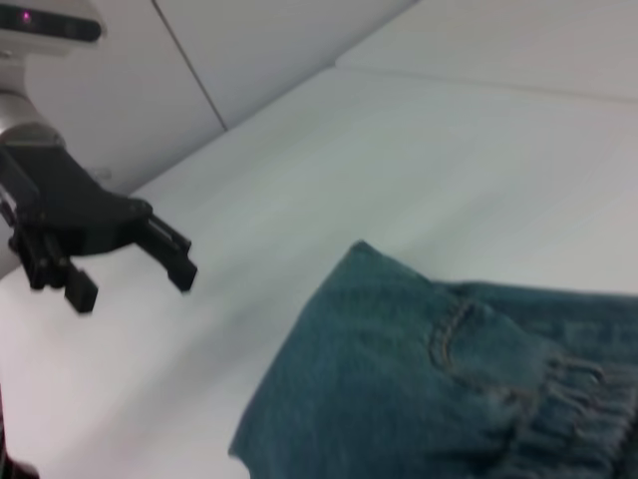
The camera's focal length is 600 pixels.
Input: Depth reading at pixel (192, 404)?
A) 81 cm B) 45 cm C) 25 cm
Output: B
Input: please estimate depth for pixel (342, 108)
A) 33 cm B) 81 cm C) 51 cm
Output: B
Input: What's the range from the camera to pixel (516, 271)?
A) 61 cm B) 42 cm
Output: B
